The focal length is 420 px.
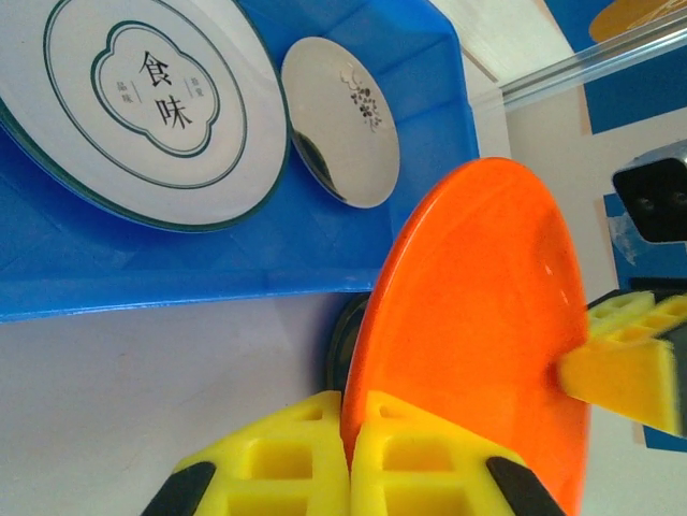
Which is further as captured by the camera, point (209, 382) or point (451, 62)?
point (451, 62)

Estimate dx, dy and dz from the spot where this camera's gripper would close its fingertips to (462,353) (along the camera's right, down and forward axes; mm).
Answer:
(40, -2, 54)

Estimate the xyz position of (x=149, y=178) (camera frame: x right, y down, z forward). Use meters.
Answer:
(-0.104, -0.042, 0.224)

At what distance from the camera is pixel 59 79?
0.20 m

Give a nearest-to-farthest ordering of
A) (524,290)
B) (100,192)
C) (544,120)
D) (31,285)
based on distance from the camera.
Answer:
(31,285), (524,290), (100,192), (544,120)

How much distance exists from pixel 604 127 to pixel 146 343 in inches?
31.53

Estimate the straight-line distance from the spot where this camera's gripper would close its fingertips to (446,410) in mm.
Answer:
61

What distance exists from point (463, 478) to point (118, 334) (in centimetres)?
21.3

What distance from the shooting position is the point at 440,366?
0.14 metres

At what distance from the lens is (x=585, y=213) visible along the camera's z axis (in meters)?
0.74

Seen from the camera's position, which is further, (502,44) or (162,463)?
(502,44)

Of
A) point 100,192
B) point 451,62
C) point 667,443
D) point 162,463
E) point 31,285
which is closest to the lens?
point 31,285

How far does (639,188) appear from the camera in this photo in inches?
7.86

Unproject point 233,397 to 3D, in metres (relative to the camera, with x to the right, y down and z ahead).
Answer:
(-0.070, 0.089, 0.267)

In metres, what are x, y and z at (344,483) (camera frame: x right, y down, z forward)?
(0.000, 0.031, 0.059)

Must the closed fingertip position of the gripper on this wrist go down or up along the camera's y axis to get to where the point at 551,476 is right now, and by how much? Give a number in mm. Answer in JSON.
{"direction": "down", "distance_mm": 54}

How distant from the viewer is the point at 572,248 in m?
0.17

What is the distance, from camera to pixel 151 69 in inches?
9.36

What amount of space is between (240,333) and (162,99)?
0.15 m

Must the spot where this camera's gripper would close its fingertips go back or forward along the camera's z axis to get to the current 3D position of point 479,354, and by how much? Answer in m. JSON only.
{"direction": "forward", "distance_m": 0.060}

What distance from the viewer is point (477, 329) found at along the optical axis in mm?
152

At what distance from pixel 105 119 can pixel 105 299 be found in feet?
0.41

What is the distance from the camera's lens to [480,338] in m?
0.15

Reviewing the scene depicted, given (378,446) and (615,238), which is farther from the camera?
(615,238)

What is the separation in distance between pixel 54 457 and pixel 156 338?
0.229 ft

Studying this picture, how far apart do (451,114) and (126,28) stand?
10.71 inches

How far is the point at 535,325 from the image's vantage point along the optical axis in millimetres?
170
